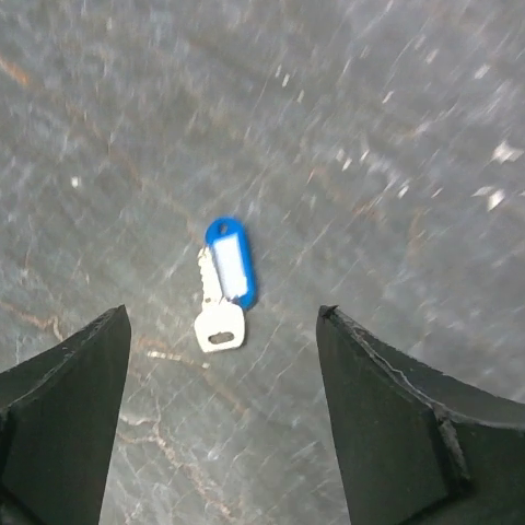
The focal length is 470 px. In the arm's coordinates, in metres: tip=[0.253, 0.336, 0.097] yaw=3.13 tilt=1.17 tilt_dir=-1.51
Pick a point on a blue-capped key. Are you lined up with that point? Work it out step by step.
Blue-capped key: pixel (224, 237)
Where the gripper would land if lowered straight down: (254, 344)
Offset right in the picture ≈ -0.014 m
Offset up in the picture ≈ 0.054 m
Picture right, in the arm's axes = (cos(yaw), sin(yaw)) = (cos(3.13), sin(3.13)) = (-1.000, 0.012)
Picture up, in the arm's axes = (-sin(yaw), cos(yaw)) = (-0.012, -1.000)
Move = offset right · picture right + offset up · picture up = -0.014 · (-1.000, 0.012) + 0.054 · (-0.012, -1.000) = (0.013, -0.054) m
New position = tip + move = (0.253, 0.336) + (0.013, -0.054) = (0.266, 0.282) m
Distance to move = √(0.013² + (-0.054)²) = 0.056 m
Lined up (within 0.02 m)? 0.056 ≥ 0.02, so no
